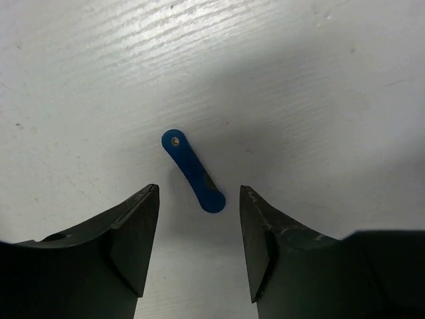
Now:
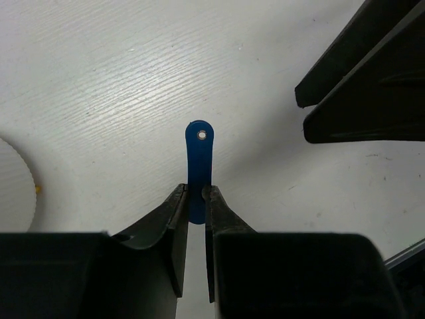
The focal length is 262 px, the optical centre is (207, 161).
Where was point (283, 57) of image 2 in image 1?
[410, 52]
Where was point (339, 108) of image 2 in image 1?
moved
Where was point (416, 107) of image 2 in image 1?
moved
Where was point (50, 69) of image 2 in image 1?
out of view
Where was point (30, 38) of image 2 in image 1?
out of view
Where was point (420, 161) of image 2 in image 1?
out of view
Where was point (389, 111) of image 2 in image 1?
moved
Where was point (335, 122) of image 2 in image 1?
moved
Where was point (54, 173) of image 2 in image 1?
out of view
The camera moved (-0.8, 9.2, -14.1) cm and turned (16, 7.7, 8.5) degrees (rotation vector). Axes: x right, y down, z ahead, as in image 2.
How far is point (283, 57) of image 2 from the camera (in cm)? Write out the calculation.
In image 1: (410, 52)
Lens distortion: small
Corrected for the turn = (410, 52) rotated by (-16, -7.7, -8.5) degrees = (336, 114)
Disparity in y = 114 - 57 = 57 px
Pixels from centre = 114 - 161 = -47 px
Depth = (focal length * move down - pixels from centre * move ahead) / disparity = (262 * 9.2 - (-47) * (-14.1)) / 57 = (2410.4 - 662.7) / 57 = 1747.7 / 57 = 30.7 cm
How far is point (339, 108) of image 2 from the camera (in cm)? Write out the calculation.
In image 1: it moved, so can't triangulate
Depth ~ 10.8 cm
